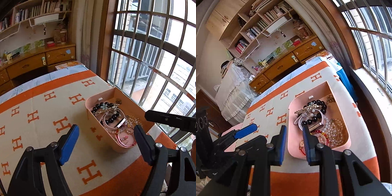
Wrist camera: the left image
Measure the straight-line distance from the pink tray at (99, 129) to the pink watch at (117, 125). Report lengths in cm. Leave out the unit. 4.7
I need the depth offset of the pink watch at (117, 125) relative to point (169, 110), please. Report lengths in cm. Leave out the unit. -24.8
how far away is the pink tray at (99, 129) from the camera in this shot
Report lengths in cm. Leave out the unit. 22.1
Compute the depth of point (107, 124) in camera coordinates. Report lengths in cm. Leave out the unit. 22.2
